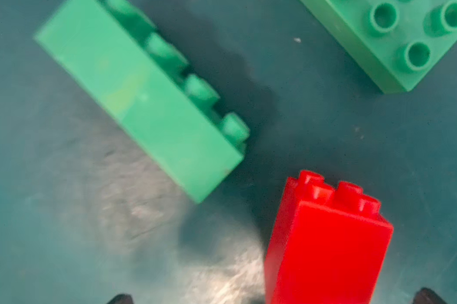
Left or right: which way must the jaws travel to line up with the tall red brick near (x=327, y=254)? right
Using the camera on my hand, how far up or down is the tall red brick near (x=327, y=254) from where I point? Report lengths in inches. up 0.5 inches
